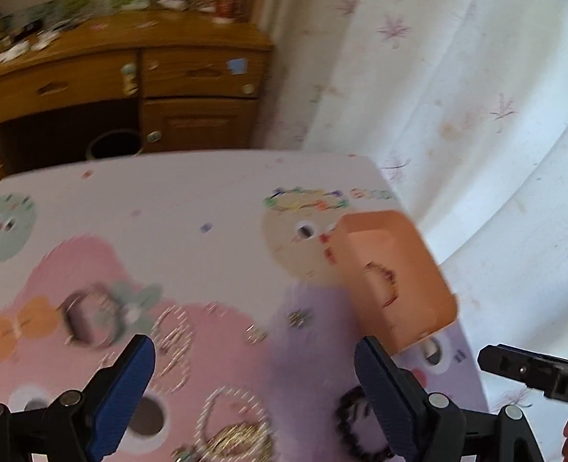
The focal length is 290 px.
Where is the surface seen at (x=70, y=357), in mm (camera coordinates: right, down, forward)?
(-206, 119, 209)

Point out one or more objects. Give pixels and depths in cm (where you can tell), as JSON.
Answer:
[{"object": "silver chain", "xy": [172, 349]}, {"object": "blurred bangle", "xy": [91, 320]}, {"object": "cartoon-print table", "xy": [167, 206], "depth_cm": 34.9}]

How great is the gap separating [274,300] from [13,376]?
11.95 inches

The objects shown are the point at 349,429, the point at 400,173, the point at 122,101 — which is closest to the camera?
the point at 349,429

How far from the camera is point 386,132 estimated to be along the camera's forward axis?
507 mm

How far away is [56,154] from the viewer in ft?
2.908

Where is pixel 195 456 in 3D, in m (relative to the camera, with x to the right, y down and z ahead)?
(-0.074, 0.199, 0.195)

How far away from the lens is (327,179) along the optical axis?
0.467 m

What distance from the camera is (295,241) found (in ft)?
1.218

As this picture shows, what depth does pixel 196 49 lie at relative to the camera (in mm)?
612

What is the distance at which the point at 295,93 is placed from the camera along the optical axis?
0.632 meters

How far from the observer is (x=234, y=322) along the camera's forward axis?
285 mm

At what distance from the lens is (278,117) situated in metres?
0.735

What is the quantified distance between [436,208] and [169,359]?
43.0 cm

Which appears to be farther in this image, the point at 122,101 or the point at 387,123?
the point at 122,101

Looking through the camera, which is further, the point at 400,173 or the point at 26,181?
the point at 400,173

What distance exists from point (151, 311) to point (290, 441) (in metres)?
0.190

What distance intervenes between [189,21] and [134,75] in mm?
281
